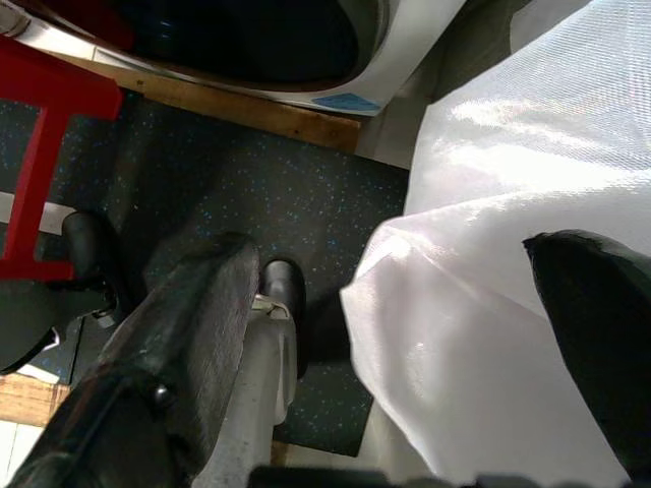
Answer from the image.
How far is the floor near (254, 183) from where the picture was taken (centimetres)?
roughly 62.9cm
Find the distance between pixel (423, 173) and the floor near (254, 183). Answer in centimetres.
roughly 38.0cm
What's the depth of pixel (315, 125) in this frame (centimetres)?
roughly 68.8cm
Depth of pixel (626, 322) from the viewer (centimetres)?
roughly 7.2cm
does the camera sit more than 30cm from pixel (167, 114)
yes
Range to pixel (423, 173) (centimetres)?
roughly 29.6cm
